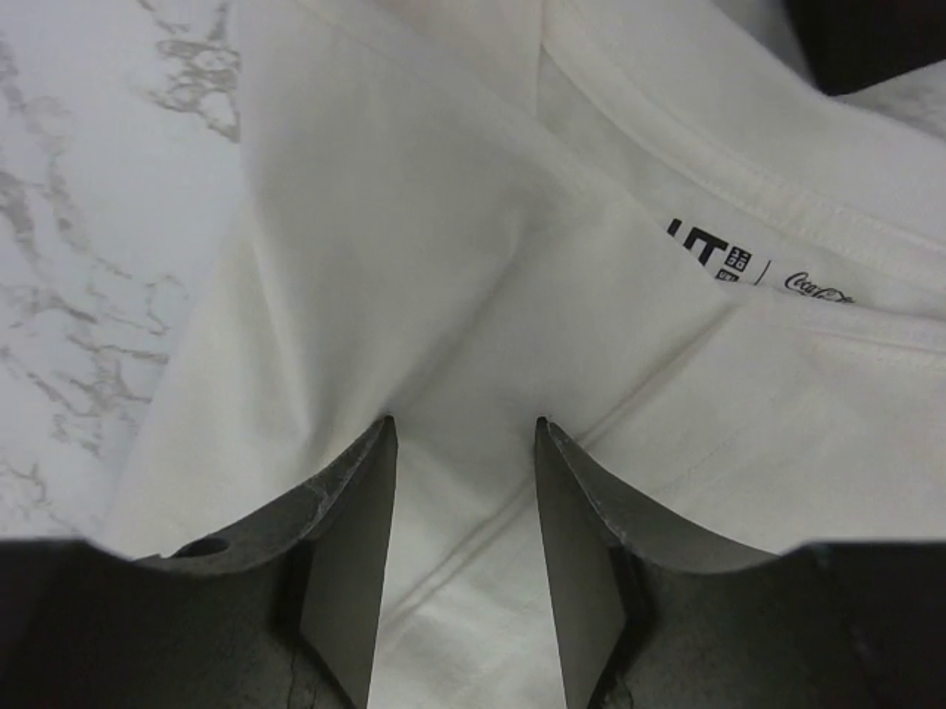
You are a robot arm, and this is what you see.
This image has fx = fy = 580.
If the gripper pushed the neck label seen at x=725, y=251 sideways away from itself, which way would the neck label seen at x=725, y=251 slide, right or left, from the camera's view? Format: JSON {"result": "right"}
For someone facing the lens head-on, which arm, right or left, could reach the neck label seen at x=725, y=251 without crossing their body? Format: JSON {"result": "left"}
